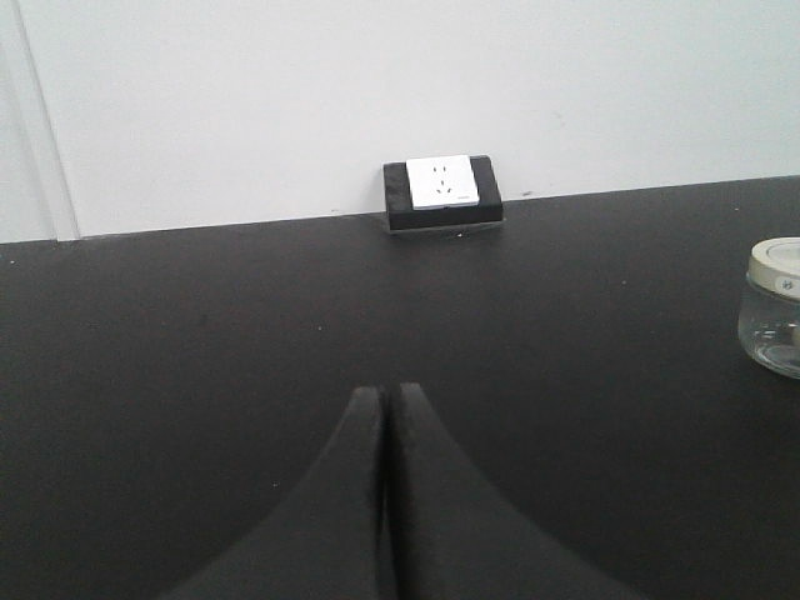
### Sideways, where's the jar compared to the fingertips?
right 26 cm

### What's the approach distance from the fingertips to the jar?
27 cm

